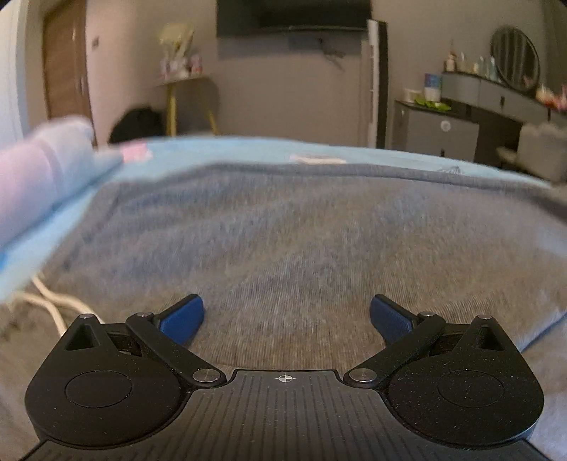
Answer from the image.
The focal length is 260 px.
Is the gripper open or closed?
It's open.
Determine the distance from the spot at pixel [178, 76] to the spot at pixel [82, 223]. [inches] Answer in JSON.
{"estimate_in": 57.1}
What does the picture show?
A black gripper with blue pads is in front of a bed with a grey blanket over a light blue sheet, with a table, a screen and a round mirror in the background.
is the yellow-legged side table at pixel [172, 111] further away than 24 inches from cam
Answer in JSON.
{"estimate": true}
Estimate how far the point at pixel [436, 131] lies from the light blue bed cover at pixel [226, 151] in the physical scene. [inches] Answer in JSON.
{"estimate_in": 43.0}
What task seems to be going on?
Possibly making the bed.
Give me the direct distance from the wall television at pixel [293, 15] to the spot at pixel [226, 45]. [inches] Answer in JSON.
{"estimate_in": 20.0}
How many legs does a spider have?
A spider has eight legs.
